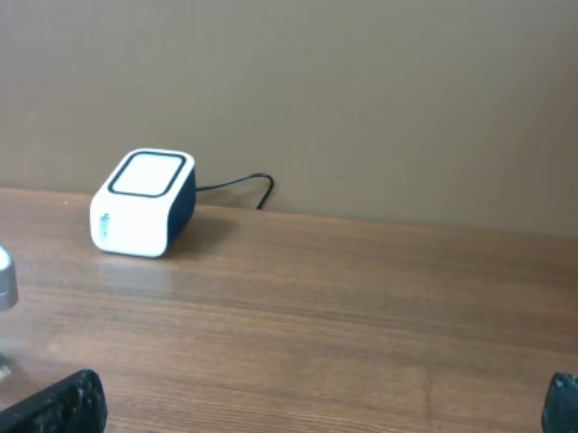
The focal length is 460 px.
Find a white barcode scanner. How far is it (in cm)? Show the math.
Position in the image: (142, 201)
Edge pixels: (92, 203), (194, 203)
Apparent size = 194 − 92 = 102 px
Actual size ≈ 11.1 cm
Distance from the camera = focal length × actual size / apparent size = 460 × 11.1 / 102 = 50.1 cm
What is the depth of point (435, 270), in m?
0.531
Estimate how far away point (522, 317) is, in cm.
46.0
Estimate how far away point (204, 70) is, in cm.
58.7
